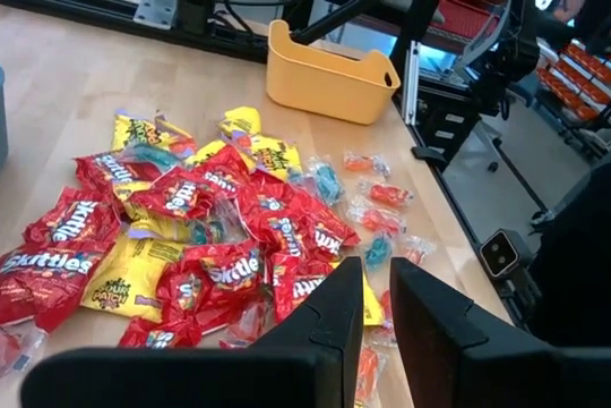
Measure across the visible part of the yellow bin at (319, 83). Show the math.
Real size: about 18.7 cm
Edge pixels: (268, 58), (390, 97)
Apparent size = sqrt((390 - 268)^2 + (97 - 58)^2) = 128 px
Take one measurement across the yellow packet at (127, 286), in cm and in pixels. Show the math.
Real size: about 6.3 cm
Edge pixels: (119, 314), (143, 239)
Apparent size = sqrt((143 - 119)^2 + (314 - 239)^2) = 79 px
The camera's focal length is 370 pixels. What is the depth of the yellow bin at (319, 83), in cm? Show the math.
Distance = focal length * real size / apparent size = 370 * 18.7 / 128 = 54.1 cm
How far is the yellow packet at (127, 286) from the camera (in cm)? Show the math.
Distance = focal length * real size / apparent size = 370 * 6.3 / 79 = 29.5 cm
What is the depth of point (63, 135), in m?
0.374
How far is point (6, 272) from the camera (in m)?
0.247
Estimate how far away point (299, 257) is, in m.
0.333
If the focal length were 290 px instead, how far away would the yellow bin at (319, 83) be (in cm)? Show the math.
Distance = focal length * real size / apparent size = 290 * 18.7 / 128 = 42.4 cm
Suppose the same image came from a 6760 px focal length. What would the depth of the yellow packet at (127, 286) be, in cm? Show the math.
Distance = focal length * real size / apparent size = 6760 * 6.3 / 79 = 539.1 cm
